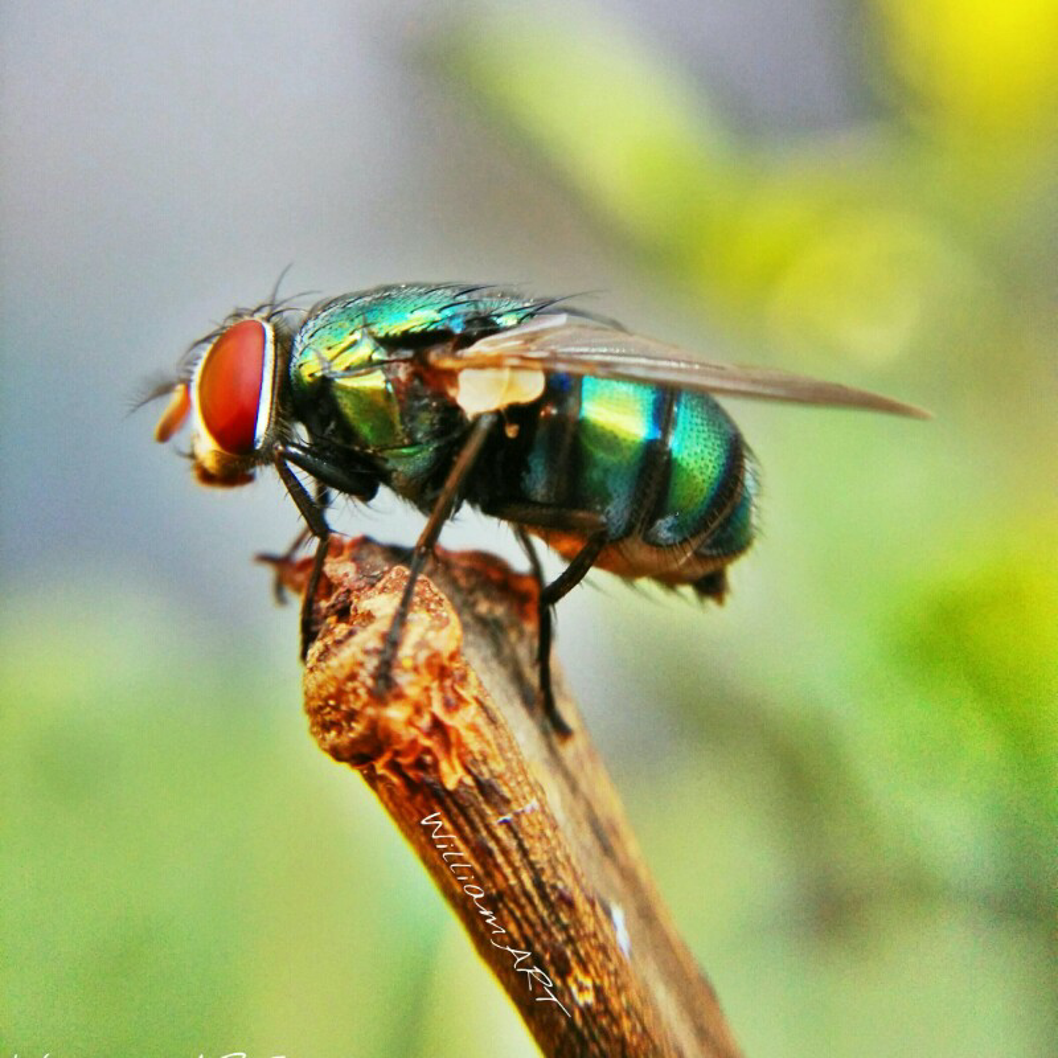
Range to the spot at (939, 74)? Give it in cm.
3.4 centimeters

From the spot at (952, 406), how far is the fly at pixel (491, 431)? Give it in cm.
1.1 centimeters

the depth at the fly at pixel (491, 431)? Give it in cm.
2.7 centimeters

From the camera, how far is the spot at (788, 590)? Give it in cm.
3.3 centimeters

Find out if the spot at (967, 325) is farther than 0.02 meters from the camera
yes

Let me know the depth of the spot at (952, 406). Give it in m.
0.034 meters

